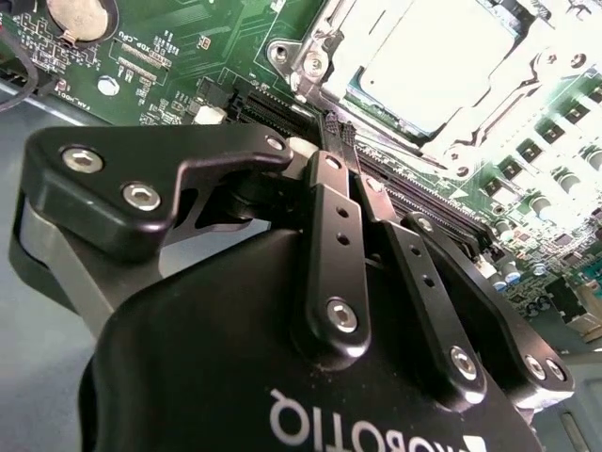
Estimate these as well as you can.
Which object, the silvery cpu cover at (315, 61) or the spot at (352, 391), has more distance to the camera?
the silvery cpu cover at (315, 61)
Quick one: depth of the spot at (485, 298)?
108mm
Determine the distance from the silvery cpu cover at (315, 61) to the green motherboard at (188, 47).
47mm
I need to know which of the spot at (409, 105) and the spot at (413, 290) is farther from the camera.
the spot at (409, 105)
distance from camera to the green motherboard at (188, 47)?
137mm
is the spot at (599, 72) further away than 300mm from cam
(Y/N)
N
Compute the depth of the spot at (232, 79) in camera coordinates.
144mm
distance from camera to the spot at (81, 114)?
153mm
